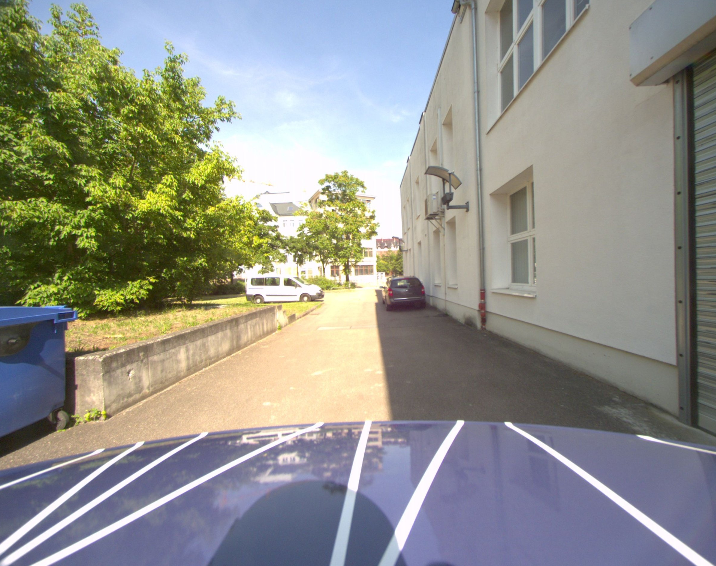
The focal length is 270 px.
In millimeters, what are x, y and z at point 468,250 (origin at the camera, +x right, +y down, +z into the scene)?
(3062, -887, 7363)

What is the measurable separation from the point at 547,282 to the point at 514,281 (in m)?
2.14

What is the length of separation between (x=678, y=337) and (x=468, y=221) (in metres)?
5.35

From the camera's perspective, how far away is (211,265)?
966 centimetres

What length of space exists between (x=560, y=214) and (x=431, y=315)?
6993mm

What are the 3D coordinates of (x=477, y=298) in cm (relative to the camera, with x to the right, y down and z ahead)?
(311, 40, 689)

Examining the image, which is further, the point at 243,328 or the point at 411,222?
the point at 411,222

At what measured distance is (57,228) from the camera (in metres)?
5.14

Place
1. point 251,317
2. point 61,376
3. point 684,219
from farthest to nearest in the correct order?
point 251,317 > point 61,376 > point 684,219

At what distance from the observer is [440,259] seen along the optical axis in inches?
408

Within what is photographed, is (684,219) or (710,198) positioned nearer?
(710,198)

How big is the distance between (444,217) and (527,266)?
170 inches

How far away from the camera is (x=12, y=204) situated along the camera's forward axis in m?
5.24

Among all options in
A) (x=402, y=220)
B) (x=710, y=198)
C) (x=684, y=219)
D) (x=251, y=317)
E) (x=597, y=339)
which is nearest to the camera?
(x=710, y=198)

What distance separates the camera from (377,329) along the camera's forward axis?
8.79m

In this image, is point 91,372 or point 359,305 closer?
point 91,372

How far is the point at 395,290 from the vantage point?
11163 mm

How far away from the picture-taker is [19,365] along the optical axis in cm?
258

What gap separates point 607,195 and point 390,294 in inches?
335

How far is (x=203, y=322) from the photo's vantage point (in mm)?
6180

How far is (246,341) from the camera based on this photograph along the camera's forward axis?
6.50 meters

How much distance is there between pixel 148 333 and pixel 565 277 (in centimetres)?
707

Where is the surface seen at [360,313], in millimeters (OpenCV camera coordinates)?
(190, 1417, 12584)
